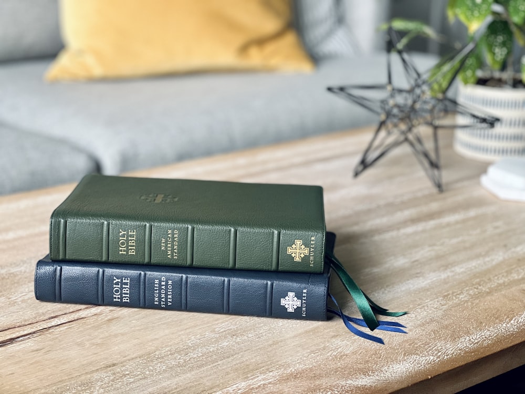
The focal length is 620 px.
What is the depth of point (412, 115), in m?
1.118
